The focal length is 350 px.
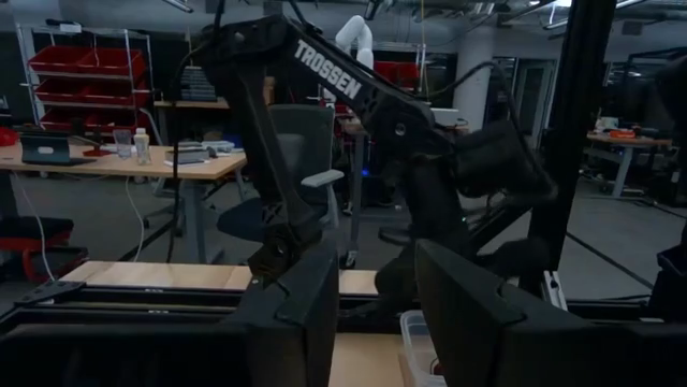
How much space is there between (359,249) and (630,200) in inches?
139.57

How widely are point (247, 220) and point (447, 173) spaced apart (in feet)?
5.245

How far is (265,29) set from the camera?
397mm

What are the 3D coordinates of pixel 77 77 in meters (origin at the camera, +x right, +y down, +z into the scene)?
(-2.994, -1.324, 3.840)

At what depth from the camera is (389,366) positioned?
443mm

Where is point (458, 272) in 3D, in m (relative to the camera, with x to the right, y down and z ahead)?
(0.026, 0.017, 0.079)

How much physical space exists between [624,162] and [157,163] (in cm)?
455.1

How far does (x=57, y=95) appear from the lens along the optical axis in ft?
12.516

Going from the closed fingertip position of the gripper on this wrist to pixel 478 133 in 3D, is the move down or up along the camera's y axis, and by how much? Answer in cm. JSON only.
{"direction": "up", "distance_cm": 8.3}

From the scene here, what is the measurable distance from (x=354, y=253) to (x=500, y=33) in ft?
12.976

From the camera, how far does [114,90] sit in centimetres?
392.9

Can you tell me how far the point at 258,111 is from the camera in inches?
16.95

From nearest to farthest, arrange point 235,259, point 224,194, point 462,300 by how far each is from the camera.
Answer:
point 462,300 < point 235,259 < point 224,194

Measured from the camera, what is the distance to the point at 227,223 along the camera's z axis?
5.864 ft

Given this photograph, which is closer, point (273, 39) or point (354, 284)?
point (273, 39)

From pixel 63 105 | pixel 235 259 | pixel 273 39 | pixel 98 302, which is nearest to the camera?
pixel 273 39

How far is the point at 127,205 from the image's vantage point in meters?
3.241

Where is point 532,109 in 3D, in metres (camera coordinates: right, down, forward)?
(2.648, -1.235, 4.879)

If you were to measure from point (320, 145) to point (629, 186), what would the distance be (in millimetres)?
3925

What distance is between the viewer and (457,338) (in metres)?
0.075

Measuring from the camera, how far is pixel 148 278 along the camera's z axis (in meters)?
0.608

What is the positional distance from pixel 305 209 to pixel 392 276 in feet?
0.482

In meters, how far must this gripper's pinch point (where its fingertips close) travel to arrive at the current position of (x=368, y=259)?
2.318

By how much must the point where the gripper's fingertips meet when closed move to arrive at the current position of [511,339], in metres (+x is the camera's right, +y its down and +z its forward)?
(0.016, 0.004, -0.055)

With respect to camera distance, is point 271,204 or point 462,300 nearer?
point 462,300

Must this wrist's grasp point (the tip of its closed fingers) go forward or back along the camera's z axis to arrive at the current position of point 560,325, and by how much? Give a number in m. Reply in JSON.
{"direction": "back", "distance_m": 0.054}

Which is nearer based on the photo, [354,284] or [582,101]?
[582,101]
